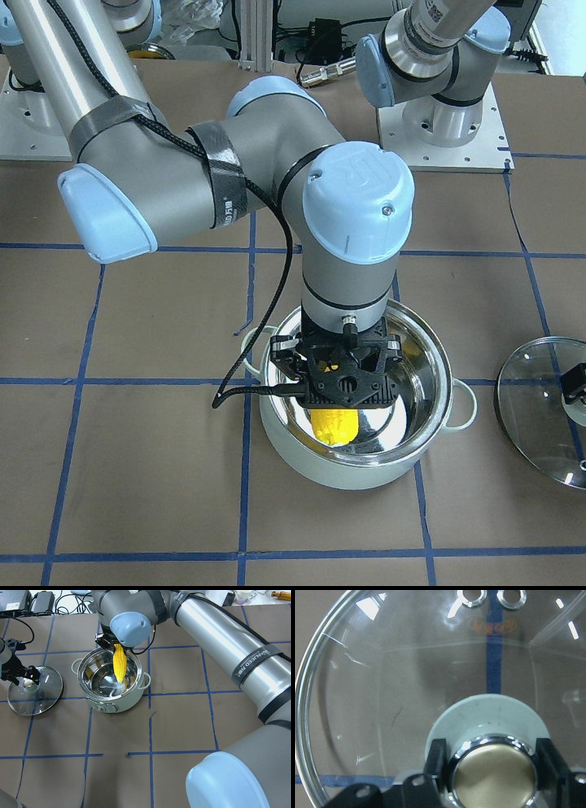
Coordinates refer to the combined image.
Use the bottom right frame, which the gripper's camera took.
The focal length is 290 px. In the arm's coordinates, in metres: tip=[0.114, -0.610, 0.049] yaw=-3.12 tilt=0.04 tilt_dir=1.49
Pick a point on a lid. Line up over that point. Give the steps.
Lid: pixel (391, 662)
Where the gripper would land: (491, 755)
Gap right in the picture ≈ -0.064 m
Gap up in the picture ≈ 0.045 m
Picture right, in the arm's axes = (cos(yaw), sin(yaw)) = (cos(-3.12), sin(-3.12)) = (-1.000, -0.022)
Picture up, in the arm's axes = (-sin(yaw), cos(yaw)) = (0.022, -1.000)
Move = gap right · picture right + gap up · picture up = -0.064 · (-1.000, -0.022) + 0.045 · (0.022, -1.000) = (0.065, -0.044) m
Goal = tip + move = (0.114, -0.610) + (0.065, -0.044) = (0.179, -0.654) m
Distance to move = √(0.065² + (-0.044)²) = 0.078 m
Lined up before the move (within 0.02 m)? 0.078 ≥ 0.02, so no
